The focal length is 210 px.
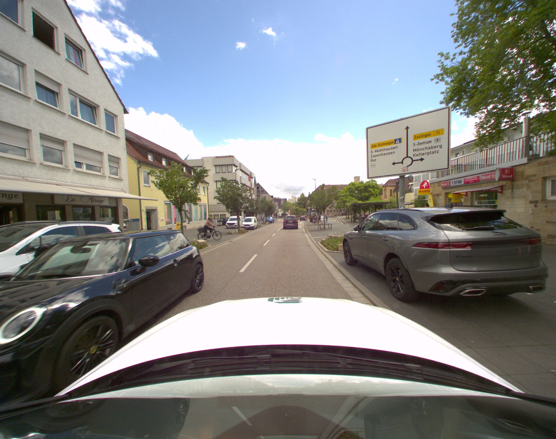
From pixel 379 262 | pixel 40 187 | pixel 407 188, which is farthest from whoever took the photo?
pixel 407 188

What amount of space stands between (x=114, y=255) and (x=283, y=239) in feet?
37.6

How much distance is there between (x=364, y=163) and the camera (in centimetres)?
815

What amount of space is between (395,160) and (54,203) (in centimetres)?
1523

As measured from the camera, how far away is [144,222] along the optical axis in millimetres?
21079

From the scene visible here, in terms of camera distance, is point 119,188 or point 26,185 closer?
point 26,185

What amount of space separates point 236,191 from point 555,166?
19957 millimetres

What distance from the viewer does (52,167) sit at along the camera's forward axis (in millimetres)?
9416

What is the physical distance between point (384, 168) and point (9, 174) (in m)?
14.3

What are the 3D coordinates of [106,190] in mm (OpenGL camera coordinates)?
(-10166, 1602, -12084)

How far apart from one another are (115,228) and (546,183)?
15076 millimetres

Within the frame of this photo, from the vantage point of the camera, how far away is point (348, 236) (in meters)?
6.53

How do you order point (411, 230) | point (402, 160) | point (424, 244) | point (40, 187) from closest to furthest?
point (424, 244), point (411, 230), point (402, 160), point (40, 187)

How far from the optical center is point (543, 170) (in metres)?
7.88

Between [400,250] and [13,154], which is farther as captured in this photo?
[13,154]

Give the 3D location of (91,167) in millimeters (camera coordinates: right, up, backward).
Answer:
(-12403, 3256, -13553)

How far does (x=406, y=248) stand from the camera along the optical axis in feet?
11.3

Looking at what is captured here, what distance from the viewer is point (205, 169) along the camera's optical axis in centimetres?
1076

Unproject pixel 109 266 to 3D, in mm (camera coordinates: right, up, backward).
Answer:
(-2330, -640, -2811)

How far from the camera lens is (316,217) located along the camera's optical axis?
39124 millimetres

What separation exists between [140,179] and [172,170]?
14.1m

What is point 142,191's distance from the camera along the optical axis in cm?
2099

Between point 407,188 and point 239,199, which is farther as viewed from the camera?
point 407,188
